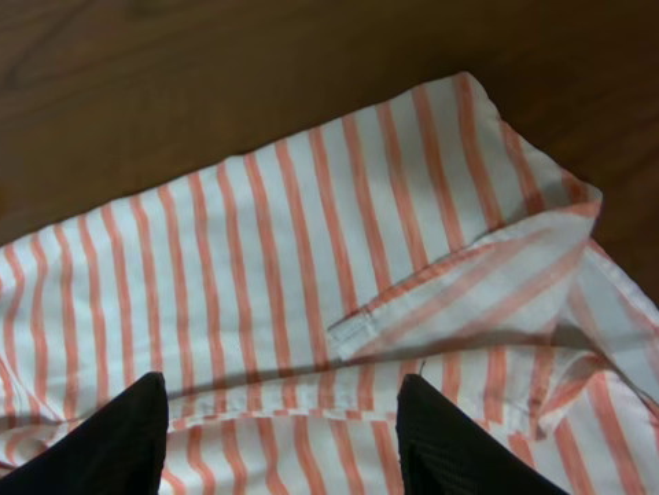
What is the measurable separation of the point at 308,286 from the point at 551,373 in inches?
5.14

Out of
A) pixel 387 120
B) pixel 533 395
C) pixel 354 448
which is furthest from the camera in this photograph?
pixel 387 120

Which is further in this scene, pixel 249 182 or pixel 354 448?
pixel 249 182

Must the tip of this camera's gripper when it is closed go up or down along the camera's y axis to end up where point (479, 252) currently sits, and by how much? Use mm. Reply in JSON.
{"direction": "up", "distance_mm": 32}

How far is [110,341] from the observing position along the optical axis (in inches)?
11.29

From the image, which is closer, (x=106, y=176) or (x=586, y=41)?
(x=586, y=41)

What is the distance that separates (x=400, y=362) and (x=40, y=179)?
0.295 metres

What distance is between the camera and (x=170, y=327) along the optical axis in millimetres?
280

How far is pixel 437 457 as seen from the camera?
74mm

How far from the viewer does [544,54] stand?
26.1cm

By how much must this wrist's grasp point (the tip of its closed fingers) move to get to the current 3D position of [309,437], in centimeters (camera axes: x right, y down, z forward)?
(-0.1, 7.2, 15.5)

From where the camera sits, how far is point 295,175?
0.278m

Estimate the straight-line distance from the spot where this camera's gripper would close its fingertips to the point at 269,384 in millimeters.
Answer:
168

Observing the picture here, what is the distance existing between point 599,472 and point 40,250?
14.32 inches

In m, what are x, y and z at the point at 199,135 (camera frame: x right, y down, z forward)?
(-0.090, -0.077, 0.299)

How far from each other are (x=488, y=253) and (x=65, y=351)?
279 millimetres

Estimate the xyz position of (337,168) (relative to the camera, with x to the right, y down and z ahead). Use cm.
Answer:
(0.4, -4.8, 27.4)

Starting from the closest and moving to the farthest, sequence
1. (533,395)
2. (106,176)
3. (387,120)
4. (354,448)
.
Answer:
(533,395)
(354,448)
(387,120)
(106,176)

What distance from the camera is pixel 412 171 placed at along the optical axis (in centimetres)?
26.4

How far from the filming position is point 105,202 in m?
0.306

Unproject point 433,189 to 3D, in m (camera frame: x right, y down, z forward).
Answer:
(0.058, -0.033, 0.261)

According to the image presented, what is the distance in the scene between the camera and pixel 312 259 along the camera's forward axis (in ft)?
0.884

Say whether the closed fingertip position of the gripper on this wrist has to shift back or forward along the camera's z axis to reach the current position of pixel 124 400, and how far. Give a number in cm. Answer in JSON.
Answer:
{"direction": "back", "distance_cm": 2.0}

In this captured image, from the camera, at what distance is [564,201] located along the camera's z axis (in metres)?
0.246

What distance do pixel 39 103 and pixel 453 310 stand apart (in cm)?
34.6

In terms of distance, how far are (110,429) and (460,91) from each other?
0.832ft
